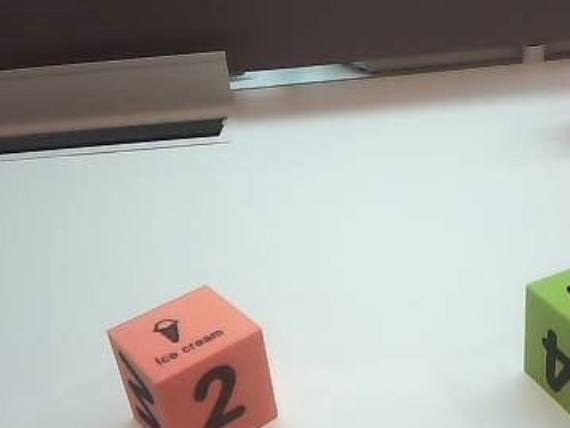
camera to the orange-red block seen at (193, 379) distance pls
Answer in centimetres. Approx. 30 cm
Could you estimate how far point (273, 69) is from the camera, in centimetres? Approx. 77 cm
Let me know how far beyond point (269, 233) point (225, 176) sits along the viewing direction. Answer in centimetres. Approx. 10 cm
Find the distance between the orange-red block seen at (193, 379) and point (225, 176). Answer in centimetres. Approx. 31 cm
